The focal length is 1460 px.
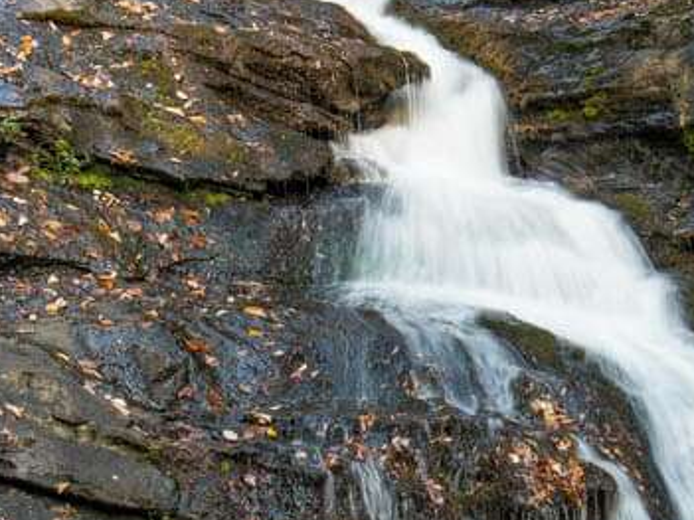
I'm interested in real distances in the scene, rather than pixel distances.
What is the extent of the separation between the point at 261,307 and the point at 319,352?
55cm

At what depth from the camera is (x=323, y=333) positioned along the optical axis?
8801 millimetres

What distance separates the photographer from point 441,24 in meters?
13.4

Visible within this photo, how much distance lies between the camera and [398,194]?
35.6ft

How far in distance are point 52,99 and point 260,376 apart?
10.0 feet

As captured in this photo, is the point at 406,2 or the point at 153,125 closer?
the point at 153,125

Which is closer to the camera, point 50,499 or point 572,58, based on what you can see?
point 50,499

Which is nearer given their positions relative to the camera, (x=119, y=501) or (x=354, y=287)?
(x=119, y=501)

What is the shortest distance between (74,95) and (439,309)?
10.1ft

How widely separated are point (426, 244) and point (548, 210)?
1.22 m

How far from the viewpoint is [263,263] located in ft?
32.8

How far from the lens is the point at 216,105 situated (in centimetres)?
1095

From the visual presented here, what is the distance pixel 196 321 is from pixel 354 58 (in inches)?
152

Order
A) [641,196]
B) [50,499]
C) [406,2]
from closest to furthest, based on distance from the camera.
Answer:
[50,499]
[641,196]
[406,2]

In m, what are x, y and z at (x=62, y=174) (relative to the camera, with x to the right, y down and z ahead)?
(-1.92, -0.57, 10.02)

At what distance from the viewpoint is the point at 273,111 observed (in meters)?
11.2

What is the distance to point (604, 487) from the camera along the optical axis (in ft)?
26.8

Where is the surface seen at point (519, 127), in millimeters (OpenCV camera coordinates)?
(1434, -1095, 12252)

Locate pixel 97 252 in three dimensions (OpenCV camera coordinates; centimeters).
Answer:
(-161, -4, 953)

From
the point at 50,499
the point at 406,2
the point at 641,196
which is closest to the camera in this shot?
the point at 50,499

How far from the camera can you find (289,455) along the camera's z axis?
25.6 feet

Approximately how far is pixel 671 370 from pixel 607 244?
1.74m

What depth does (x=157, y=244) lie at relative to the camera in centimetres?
980
